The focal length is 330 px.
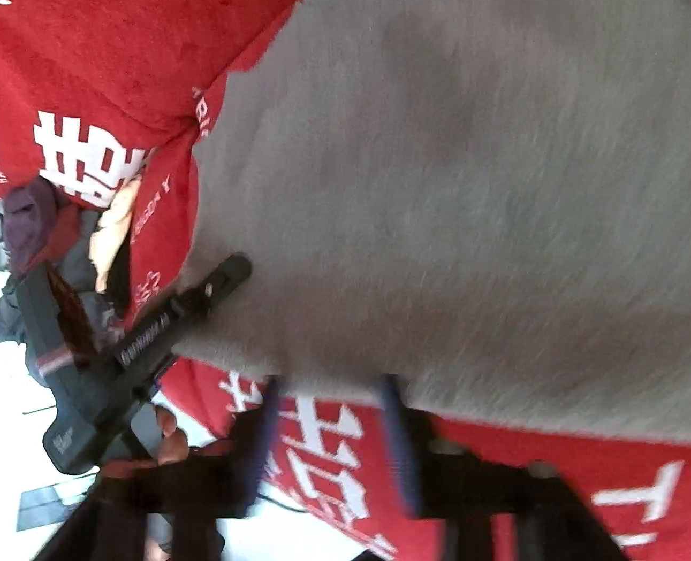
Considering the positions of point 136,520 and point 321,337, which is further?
point 321,337

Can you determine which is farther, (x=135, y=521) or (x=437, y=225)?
(x=437, y=225)

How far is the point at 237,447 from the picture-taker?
3.21 inches

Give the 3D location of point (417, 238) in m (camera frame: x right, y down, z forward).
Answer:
(0.031, -0.018, 0.140)

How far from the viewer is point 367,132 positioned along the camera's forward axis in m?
0.14

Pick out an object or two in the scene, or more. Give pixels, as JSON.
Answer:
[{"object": "red printed quilted cover", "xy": [113, 28]}]

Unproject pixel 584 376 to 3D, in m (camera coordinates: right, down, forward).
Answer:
(0.088, 0.033, 0.094)

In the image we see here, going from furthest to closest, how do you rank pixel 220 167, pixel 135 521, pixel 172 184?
1. pixel 172 184
2. pixel 220 167
3. pixel 135 521

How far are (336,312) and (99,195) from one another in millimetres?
713

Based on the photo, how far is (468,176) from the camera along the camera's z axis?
0.380 ft

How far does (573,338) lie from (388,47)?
0.490 ft

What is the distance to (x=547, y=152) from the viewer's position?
0.304 ft

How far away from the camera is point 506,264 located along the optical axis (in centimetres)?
11.6

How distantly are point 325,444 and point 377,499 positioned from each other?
0.178ft

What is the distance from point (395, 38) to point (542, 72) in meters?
0.07

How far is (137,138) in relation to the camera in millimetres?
409

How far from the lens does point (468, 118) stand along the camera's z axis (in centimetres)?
11.0

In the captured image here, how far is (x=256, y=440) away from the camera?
0.285 feet
